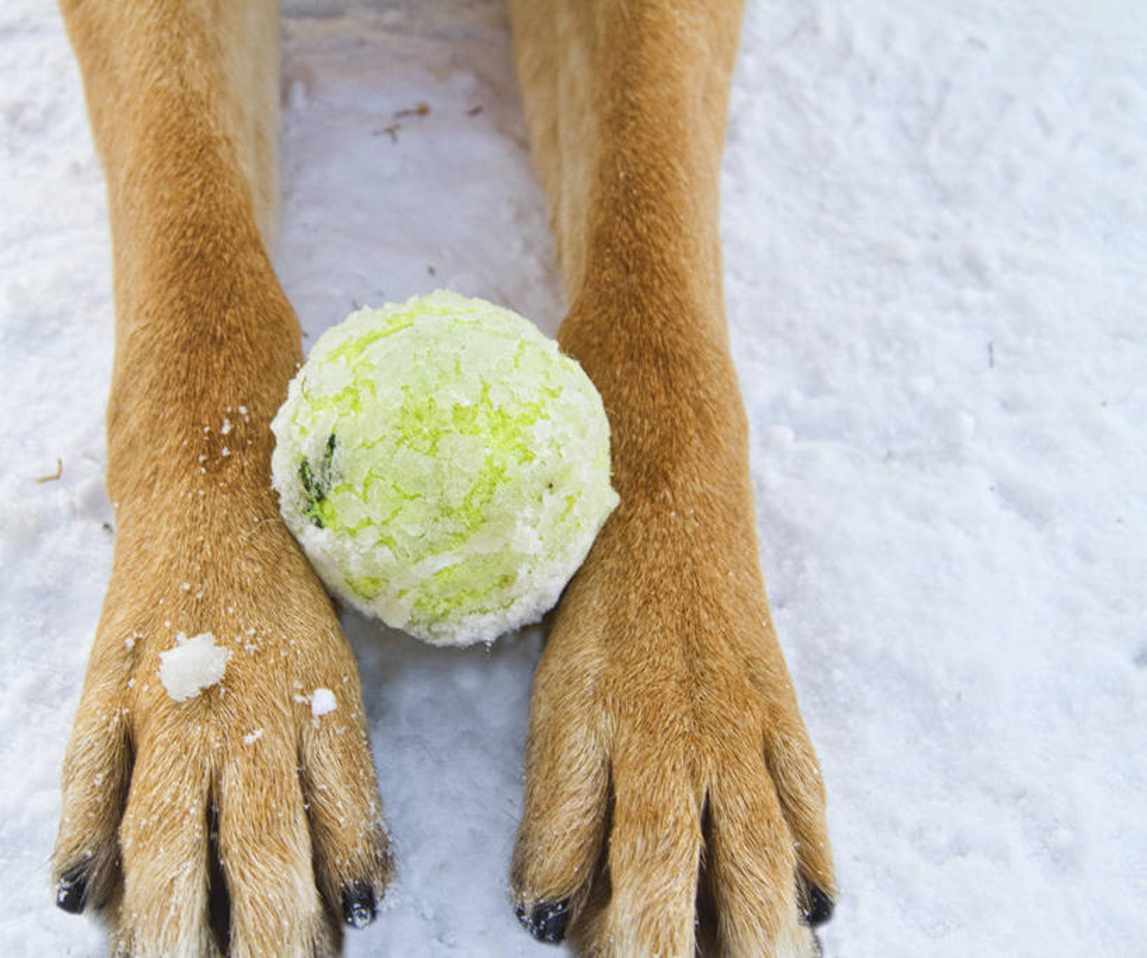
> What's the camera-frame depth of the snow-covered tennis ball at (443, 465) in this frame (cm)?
29.6
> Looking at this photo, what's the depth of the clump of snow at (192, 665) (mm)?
302
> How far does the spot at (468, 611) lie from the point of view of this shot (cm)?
31.4
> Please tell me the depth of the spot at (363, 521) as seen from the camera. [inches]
11.9
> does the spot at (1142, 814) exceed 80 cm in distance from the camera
no
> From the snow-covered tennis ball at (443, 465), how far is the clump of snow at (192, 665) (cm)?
6.4
